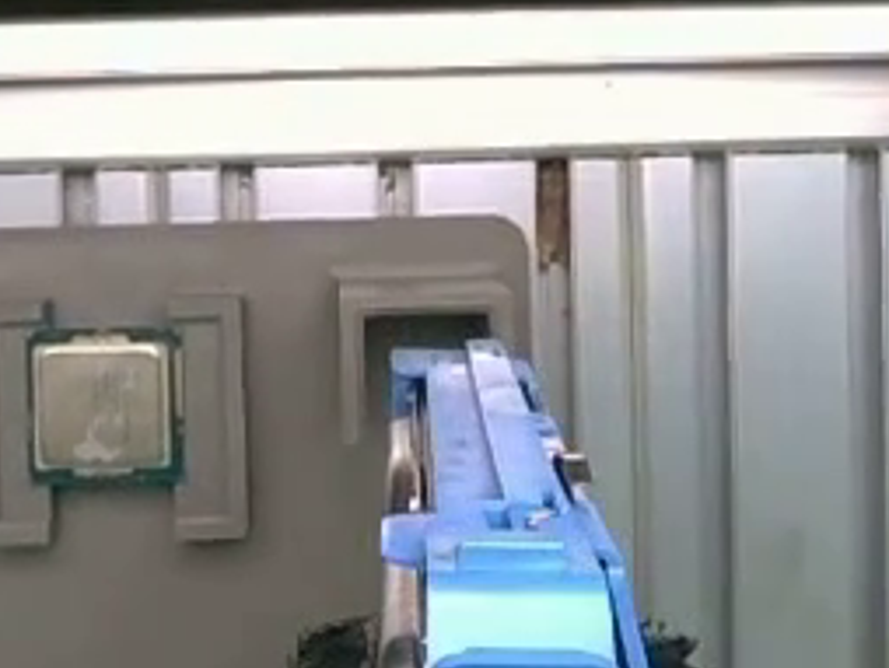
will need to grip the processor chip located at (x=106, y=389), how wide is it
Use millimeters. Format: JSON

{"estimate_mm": 34}

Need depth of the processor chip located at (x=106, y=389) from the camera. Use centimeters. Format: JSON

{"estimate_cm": 33}

